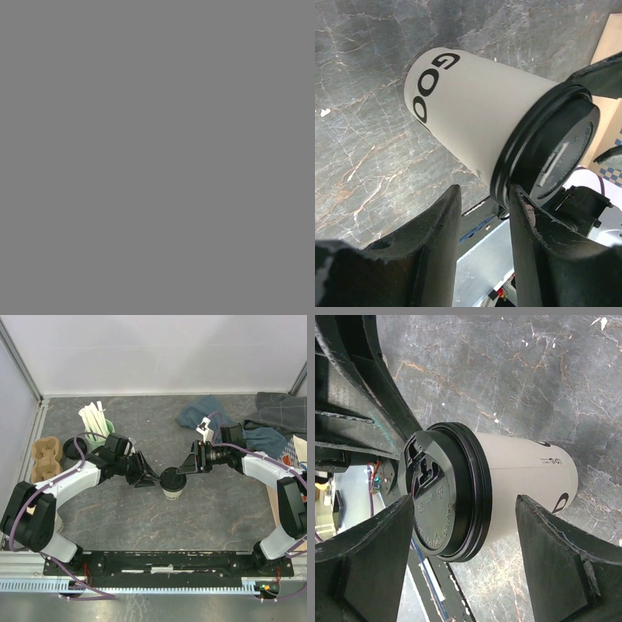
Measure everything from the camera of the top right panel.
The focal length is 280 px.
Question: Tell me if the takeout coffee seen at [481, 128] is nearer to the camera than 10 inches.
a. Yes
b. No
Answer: a

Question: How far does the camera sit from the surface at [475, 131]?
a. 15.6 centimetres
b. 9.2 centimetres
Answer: a

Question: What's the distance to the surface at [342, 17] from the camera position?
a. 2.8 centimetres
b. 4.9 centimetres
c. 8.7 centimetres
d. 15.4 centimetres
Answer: d

